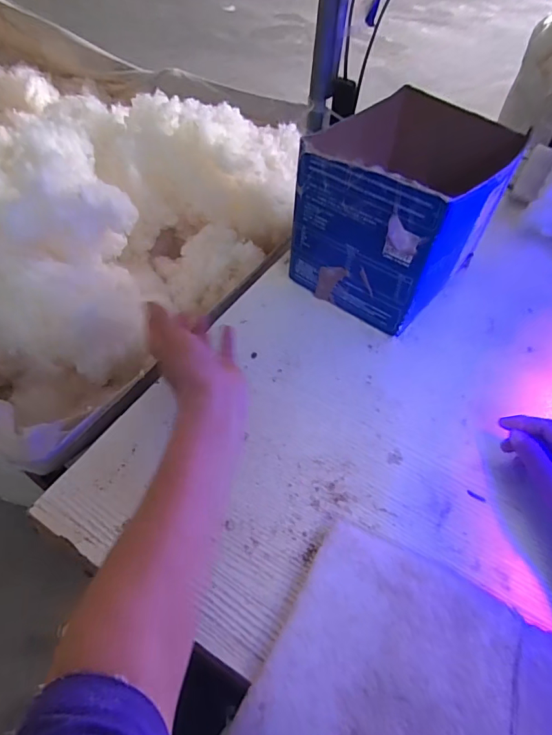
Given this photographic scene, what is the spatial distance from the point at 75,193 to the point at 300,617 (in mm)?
598

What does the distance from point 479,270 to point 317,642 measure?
0.546 m

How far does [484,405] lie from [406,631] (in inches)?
10.18

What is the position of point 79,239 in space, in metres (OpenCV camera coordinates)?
(-0.284, -0.186, 0.644)

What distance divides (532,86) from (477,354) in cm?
175.1

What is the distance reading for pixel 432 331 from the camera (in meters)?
0.562

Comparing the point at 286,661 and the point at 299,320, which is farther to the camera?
the point at 299,320

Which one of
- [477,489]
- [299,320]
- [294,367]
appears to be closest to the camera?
[477,489]

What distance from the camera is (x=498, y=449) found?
0.441 metres

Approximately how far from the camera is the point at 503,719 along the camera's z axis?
0.294 metres

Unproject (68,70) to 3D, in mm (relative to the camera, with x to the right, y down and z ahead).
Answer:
(-545, -779, 1165)

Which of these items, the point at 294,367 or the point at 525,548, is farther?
the point at 294,367

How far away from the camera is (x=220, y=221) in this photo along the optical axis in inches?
32.55

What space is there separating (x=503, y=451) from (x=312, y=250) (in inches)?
12.06

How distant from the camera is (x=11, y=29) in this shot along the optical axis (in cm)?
108.0

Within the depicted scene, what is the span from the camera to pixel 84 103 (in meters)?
0.859

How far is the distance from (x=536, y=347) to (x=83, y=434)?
0.536 meters

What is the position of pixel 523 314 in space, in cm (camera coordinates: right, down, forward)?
(33.1, -7.1, 59.3)

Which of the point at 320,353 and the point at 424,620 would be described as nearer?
the point at 424,620

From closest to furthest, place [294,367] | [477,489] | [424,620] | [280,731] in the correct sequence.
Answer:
[280,731] < [424,620] < [477,489] < [294,367]

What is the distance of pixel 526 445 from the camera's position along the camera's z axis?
40.5cm

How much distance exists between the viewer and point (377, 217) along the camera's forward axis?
0.455 metres

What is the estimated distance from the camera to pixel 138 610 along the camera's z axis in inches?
10.68
